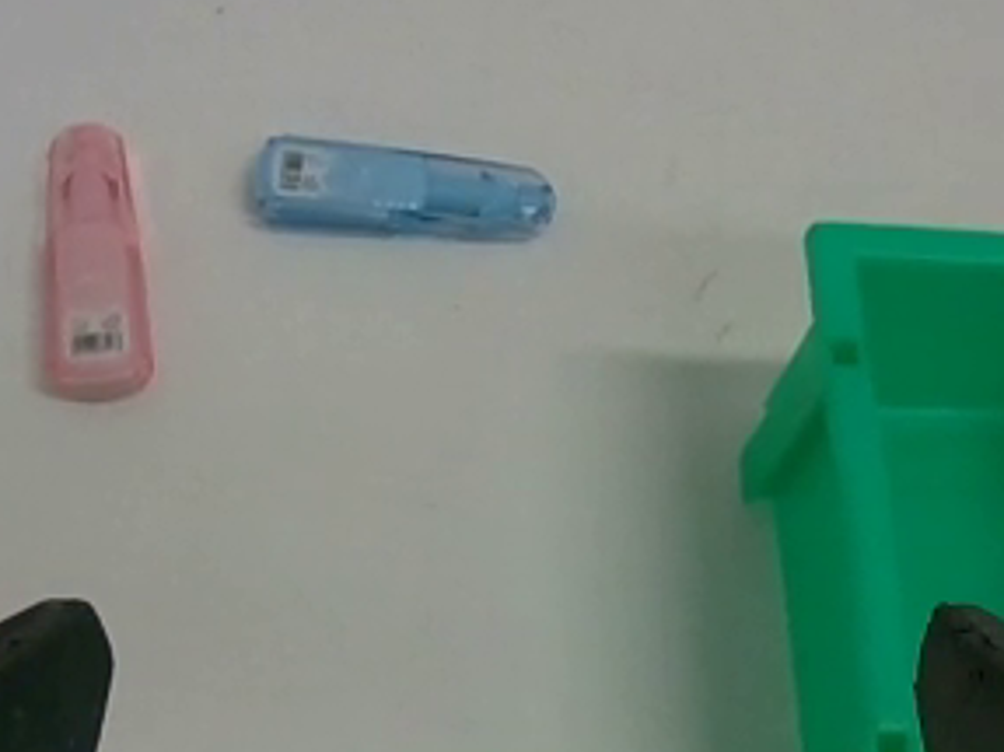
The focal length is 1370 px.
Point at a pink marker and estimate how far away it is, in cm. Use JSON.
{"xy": [96, 250], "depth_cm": 36.5}
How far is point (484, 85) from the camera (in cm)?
41.9
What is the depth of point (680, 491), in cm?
37.0
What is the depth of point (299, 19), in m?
0.421
